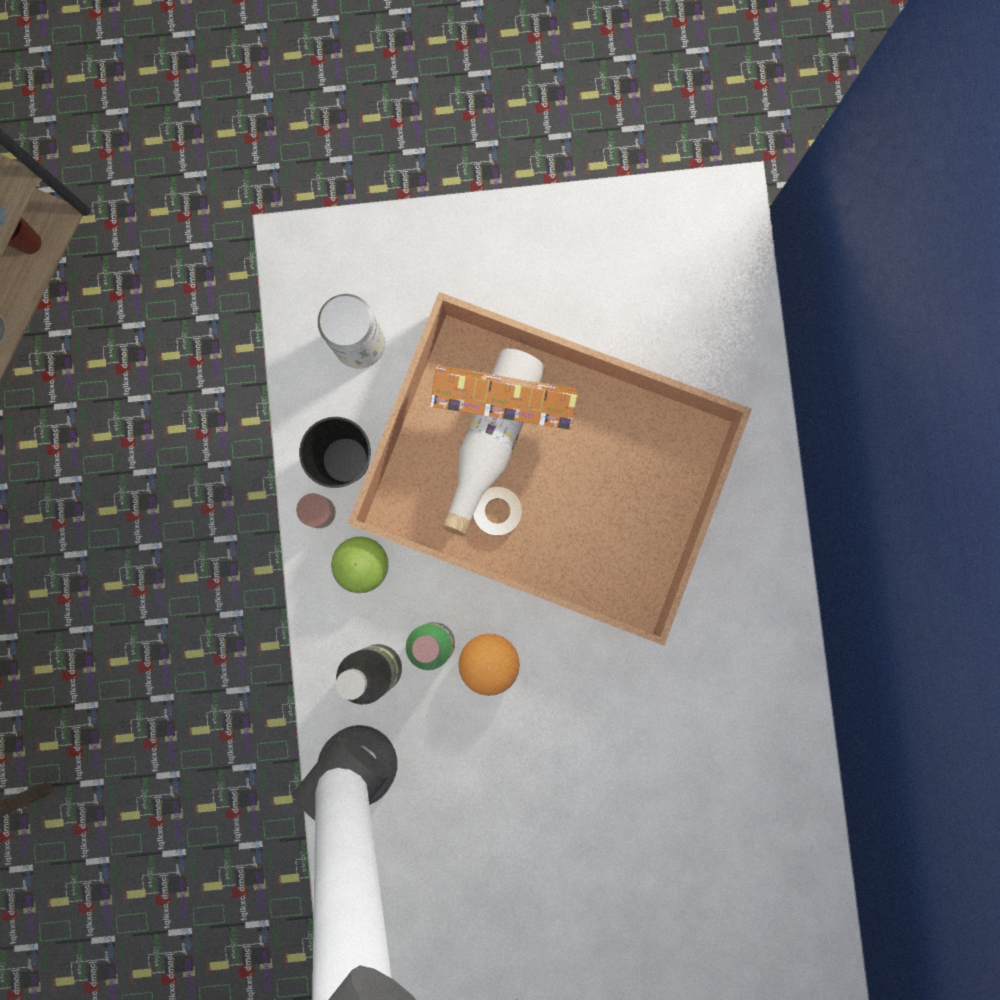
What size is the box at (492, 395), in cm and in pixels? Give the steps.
Real span ≈ 16.7 cm
Opposite edges: (433, 386), (574, 409)
Span in the image = √((574 - 433)² + (409 - 386)²) = 143 px
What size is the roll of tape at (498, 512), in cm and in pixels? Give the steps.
Real span ≈ 5.8 cm
Opposite edges: (489, 533), (509, 490)
Span in the image = √((509 - 489)² + (533 - 490)²) = 47 px
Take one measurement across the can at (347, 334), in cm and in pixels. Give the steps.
Real span ≈ 6.3 cm
Opposite edges: (330, 347), (373, 315)
Span in the image = √((373 - 330)² + (347 - 315)²) = 54 px
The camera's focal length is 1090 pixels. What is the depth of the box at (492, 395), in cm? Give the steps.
Distance from the camera = focal length × real span / span in the image = 1090 × 16.7 / 143 = 127.3 cm
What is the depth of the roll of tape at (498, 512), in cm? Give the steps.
Distance from the camera = focal length × real span / span in the image = 1090 × 5.8 / 47 = 134.5 cm
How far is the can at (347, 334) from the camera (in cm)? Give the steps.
Distance from the camera = focal length × real span / span in the image = 1090 × 6.3 / 54 = 127.2 cm
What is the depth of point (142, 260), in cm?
230.0
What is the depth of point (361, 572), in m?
1.298
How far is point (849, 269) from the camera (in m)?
1.291
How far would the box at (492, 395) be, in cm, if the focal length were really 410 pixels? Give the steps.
Distance from the camera = focal length × real span / span in the image = 410 × 16.7 / 143 = 47.9 cm
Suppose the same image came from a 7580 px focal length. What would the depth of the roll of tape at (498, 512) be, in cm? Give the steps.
Distance from the camera = focal length × real span / span in the image = 7580 × 5.8 / 47 = 935.4 cm
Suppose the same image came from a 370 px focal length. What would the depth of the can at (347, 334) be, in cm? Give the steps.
Distance from the camera = focal length × real span / span in the image = 370 × 6.3 / 54 = 43.2 cm
